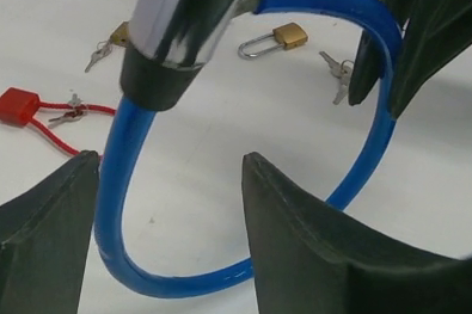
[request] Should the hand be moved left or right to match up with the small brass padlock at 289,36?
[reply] right
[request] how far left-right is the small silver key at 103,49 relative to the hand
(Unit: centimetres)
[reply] left by 7.9 centimetres
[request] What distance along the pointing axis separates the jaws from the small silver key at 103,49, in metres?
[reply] 0.287 metres
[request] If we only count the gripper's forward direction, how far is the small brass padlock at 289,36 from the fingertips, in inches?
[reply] 11.3 inches
